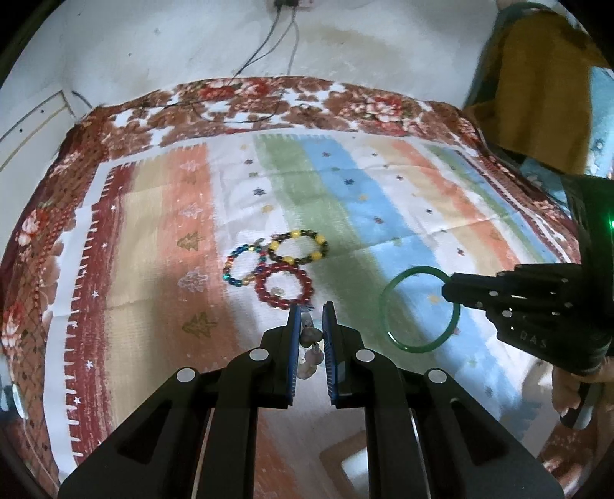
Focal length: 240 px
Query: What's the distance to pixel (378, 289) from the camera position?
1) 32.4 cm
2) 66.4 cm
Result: 1
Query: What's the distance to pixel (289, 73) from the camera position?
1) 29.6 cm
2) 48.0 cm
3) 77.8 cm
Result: 3
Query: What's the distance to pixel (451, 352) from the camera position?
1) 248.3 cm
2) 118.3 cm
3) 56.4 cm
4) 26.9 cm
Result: 4
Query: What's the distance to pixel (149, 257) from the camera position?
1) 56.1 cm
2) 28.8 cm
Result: 2
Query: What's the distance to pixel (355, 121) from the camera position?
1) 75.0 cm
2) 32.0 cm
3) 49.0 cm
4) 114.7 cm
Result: 1
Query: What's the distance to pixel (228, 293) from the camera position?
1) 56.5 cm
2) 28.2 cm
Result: 2
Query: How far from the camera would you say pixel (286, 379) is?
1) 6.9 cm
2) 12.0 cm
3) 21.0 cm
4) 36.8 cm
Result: 1
